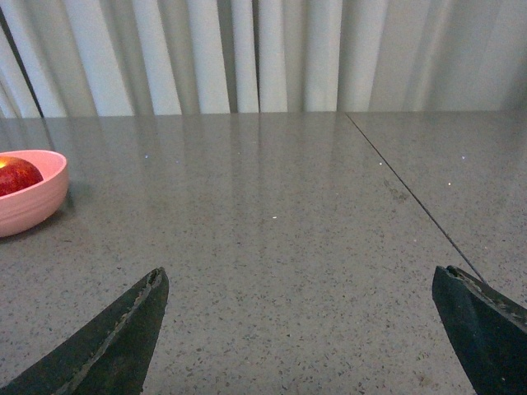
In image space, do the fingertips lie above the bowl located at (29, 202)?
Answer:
No.
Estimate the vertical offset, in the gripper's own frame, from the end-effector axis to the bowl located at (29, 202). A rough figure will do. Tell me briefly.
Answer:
You'd move 9 cm down.
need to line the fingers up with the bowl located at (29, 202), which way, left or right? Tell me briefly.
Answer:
Hmm, left.
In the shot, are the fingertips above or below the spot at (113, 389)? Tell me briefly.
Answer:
In the shot, the fingertips are above the spot at (113, 389).
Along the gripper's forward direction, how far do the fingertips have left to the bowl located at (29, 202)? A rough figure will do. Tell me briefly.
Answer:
About 19 cm.
